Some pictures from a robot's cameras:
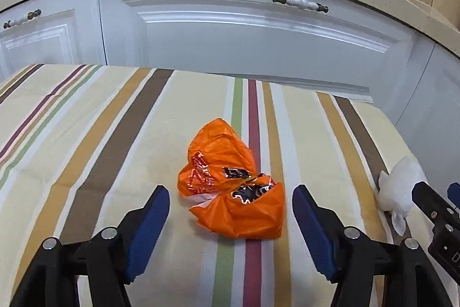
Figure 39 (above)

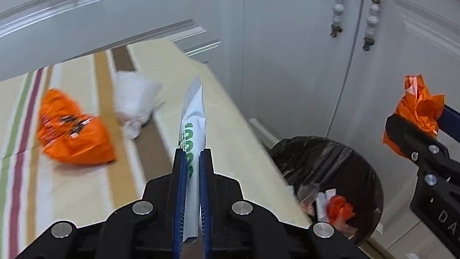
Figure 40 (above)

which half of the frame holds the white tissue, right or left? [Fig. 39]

right

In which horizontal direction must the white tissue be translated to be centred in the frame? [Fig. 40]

right

